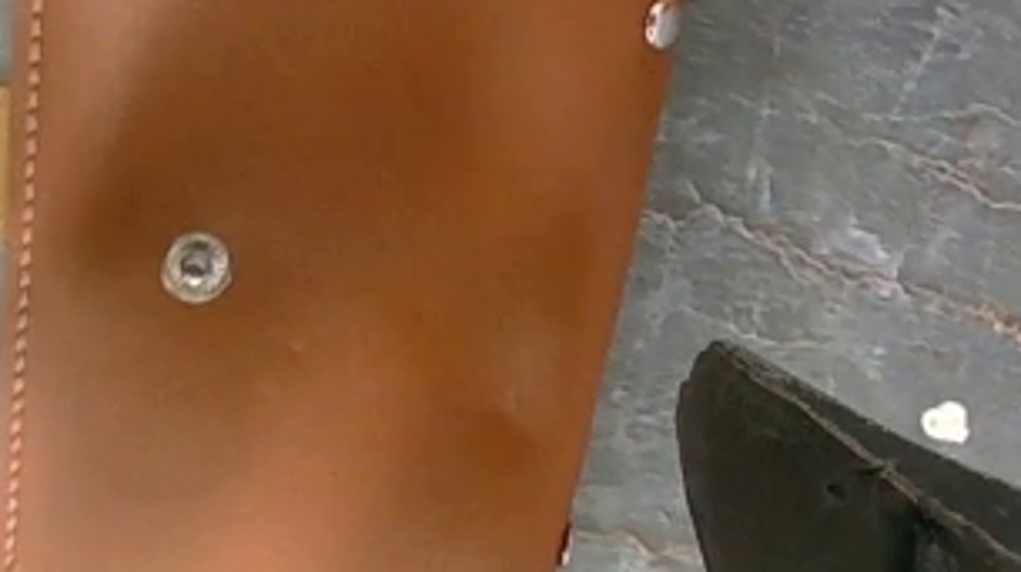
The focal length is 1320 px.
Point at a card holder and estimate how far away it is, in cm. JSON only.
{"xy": [329, 302], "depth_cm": 16.4}
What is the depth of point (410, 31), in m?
0.156
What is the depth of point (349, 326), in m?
0.165
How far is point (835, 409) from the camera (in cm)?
12.1
